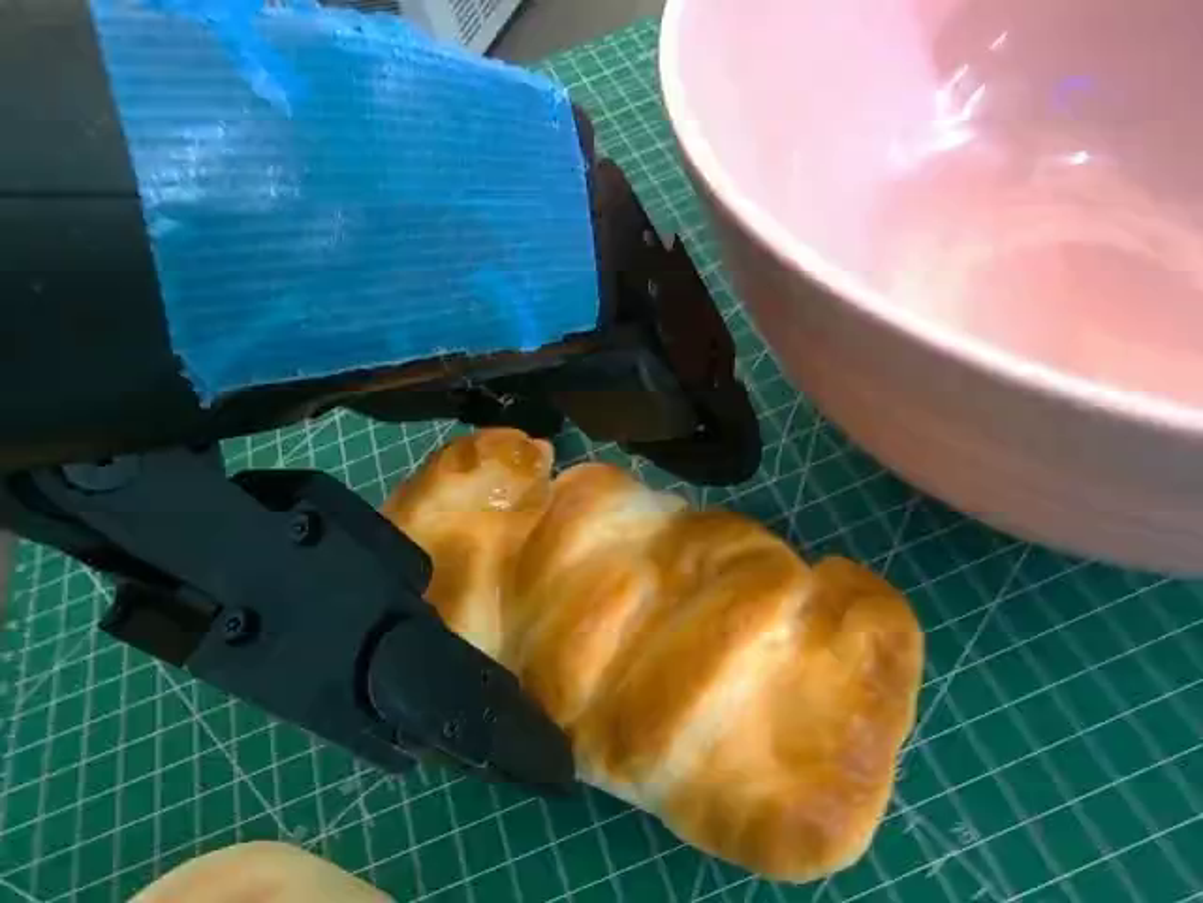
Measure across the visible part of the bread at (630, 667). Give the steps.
Physical span ≈ 5.5 cm
Edges: (583, 779), (699, 508)
Apparent span = sqrt((699 - 583)^2 + (779 - 508)^2) = 295 px
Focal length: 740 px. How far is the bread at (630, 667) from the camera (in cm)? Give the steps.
Distance = focal length * physical span / apparent span = 740 * 5.5 / 295 = 13.8 cm
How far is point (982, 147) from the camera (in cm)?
20.7
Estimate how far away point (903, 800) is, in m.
0.14
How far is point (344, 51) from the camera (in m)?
0.06
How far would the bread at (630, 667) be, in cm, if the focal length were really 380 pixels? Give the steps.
Distance = focal length * physical span / apparent span = 380 * 5.5 / 295 = 7.1 cm
